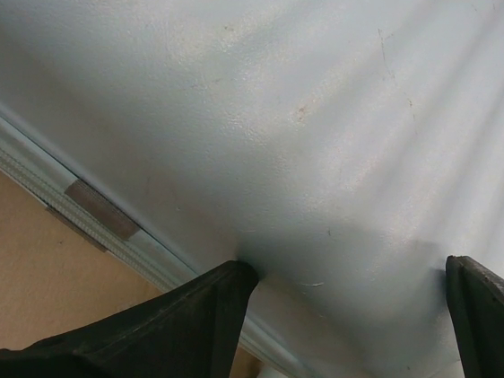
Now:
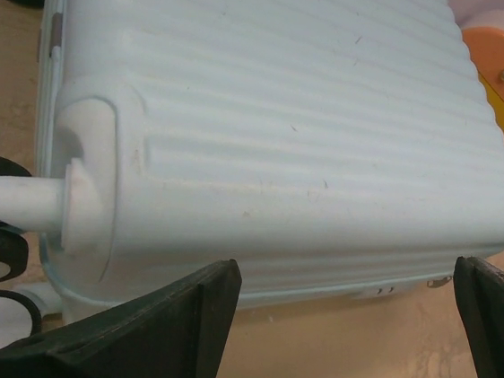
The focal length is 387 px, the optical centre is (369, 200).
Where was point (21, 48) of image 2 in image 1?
out of view
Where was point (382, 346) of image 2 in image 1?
hidden
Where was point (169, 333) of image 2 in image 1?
on the gripper
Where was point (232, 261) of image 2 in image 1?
on the gripper
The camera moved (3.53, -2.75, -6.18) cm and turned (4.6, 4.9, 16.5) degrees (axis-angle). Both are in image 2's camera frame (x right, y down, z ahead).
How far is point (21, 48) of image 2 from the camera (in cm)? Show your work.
Match in image 1: out of view, so can't triangulate
Depth ≈ 38.7 cm
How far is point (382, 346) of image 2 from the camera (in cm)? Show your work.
Match in image 1: hidden, so can't triangulate
Depth ≈ 50.6 cm
